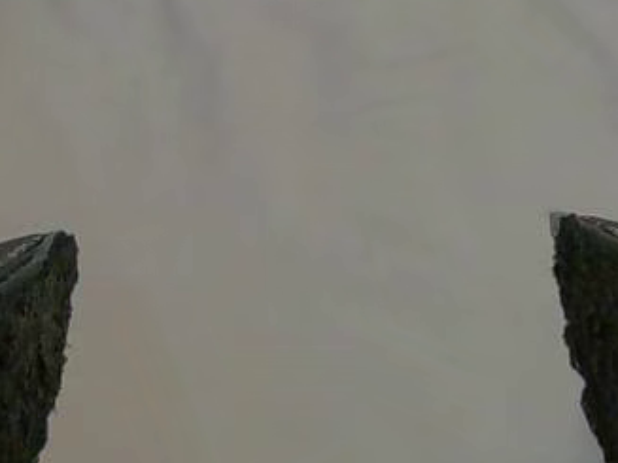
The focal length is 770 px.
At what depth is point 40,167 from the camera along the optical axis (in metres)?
0.45

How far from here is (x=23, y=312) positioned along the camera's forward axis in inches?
3.35

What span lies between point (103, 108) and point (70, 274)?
1.283ft

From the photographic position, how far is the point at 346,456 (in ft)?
1.21

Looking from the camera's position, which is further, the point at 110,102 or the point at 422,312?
the point at 110,102

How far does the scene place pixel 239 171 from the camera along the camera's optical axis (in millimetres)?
454

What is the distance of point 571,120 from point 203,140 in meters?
0.23

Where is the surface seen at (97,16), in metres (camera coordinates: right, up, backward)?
(-0.150, 0.151, -0.521)

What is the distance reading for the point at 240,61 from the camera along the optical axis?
0.50 meters

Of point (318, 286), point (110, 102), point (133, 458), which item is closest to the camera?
point (133, 458)

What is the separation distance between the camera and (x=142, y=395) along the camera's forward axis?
14.76 inches

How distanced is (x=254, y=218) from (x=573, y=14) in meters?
0.28

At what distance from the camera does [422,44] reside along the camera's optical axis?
1.708 feet

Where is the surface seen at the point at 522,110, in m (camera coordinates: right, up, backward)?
(0.132, 0.076, -0.492)

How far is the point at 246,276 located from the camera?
0.41 m

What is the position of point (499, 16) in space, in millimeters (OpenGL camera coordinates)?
(131, 150, -540)

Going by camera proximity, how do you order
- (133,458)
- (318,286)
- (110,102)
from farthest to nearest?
(110,102) → (318,286) → (133,458)

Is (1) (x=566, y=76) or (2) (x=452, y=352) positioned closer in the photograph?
(2) (x=452, y=352)

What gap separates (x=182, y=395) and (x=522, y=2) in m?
0.36

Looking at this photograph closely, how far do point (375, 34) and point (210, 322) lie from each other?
0.785 feet

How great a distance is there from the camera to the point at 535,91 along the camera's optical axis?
1.646ft

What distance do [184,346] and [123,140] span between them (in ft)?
0.47

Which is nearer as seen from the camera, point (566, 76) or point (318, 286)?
point (318, 286)
